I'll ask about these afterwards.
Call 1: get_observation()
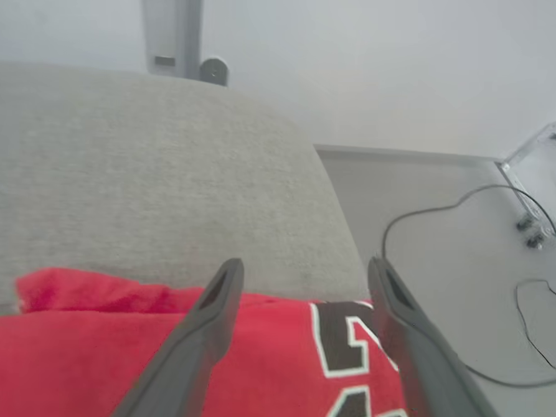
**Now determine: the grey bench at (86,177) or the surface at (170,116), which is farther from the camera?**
the surface at (170,116)

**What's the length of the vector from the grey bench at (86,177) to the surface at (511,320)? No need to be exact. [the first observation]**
88 cm

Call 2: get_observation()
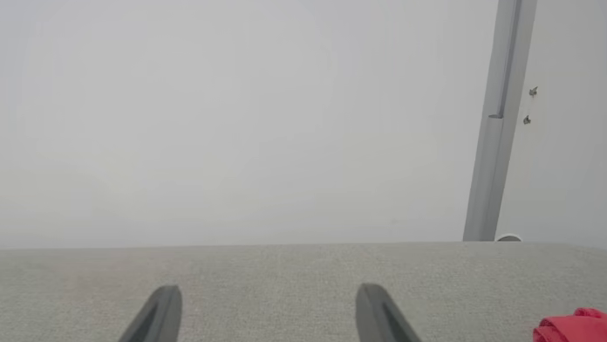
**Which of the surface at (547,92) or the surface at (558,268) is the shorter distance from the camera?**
the surface at (558,268)

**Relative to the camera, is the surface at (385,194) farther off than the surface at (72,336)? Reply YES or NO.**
YES

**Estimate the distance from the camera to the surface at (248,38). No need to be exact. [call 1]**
51 cm

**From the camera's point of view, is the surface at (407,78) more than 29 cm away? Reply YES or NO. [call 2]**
YES

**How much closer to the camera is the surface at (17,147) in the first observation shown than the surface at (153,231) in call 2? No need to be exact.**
46 cm

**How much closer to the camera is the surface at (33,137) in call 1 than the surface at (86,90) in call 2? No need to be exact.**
37 cm

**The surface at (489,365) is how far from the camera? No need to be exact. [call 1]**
60 cm

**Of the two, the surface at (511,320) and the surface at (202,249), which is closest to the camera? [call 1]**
the surface at (202,249)

